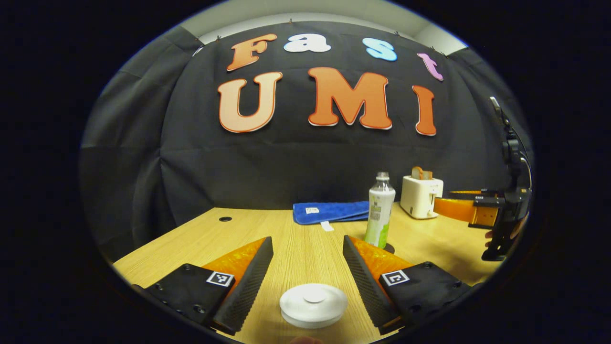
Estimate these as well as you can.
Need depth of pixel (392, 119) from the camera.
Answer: 51.3 cm, roughly.
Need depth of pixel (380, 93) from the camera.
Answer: 50.2 cm, roughly.
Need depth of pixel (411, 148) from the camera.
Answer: 51.5 cm, roughly.
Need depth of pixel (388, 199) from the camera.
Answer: 26.7 cm, roughly.
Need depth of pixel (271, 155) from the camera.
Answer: 62.2 cm, roughly.
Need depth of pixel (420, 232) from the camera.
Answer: 34.2 cm, roughly.
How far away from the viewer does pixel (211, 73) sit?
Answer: Depth: 51.0 cm.
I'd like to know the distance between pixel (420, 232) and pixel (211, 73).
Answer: Approximately 118.6 cm.
